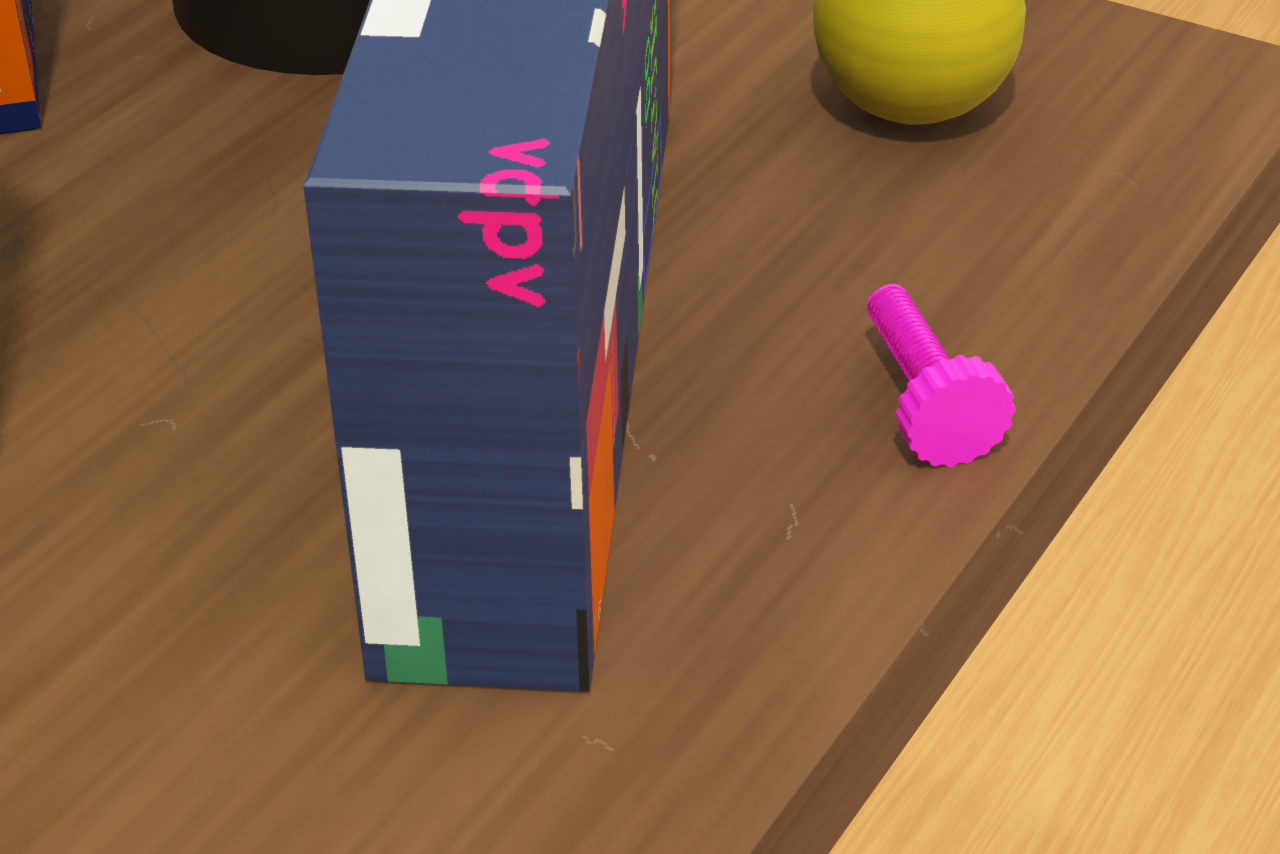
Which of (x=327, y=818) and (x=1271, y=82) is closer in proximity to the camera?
(x=327, y=818)

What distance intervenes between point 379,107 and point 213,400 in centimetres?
11.3

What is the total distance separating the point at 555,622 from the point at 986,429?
8.9 cm

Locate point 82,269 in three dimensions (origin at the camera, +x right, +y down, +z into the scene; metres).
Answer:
(-0.106, -0.030, 0.435)

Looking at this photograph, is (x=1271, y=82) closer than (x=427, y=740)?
No

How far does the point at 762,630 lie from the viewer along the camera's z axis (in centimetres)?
35.6

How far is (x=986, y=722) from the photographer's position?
1289 mm

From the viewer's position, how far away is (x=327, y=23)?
482 mm

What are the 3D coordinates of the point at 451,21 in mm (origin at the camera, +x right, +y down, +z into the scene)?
(-27, -57, 322)

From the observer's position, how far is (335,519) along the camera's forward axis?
0.378 meters

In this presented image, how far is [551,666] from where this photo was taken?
34.2 centimetres

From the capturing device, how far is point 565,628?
33.7 cm

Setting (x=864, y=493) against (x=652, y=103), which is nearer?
(x=864, y=493)

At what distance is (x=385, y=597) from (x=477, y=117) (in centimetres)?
7.6

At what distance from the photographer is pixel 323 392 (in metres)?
0.404

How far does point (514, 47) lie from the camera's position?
316mm
